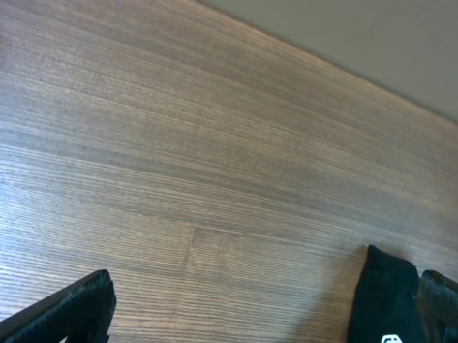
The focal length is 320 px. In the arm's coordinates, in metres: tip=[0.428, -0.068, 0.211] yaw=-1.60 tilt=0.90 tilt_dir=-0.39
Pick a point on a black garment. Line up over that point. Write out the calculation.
Black garment: at (382, 316)
Spot straight below the gripper: (167, 290)
Gap right in the picture ≈ 0.249 m
Gap up in the picture ≈ -0.026 m
Picture right, in the arm's axes = (cos(yaw), sin(yaw)) = (cos(-1.60), sin(-1.60)) = (-0.029, -1.000)
Picture up, in the arm's axes = (-sin(yaw), cos(yaw)) = (1.000, -0.029)
Move = gap right * picture right + gap up * picture up = 0.249 * (-0.029, -1.000) + (-0.026) * (1.000, -0.029) = (-0.033, -0.248) m
New position = tip + move = (0.428, -0.068) + (-0.033, -0.248) = (0.395, -0.316) m
Length of the move = sqrt((-0.033)^2 + (-0.248)^2) = 0.250 m
Lined up before the move (within 0.02 m)? 0.250 >= 0.02, so no
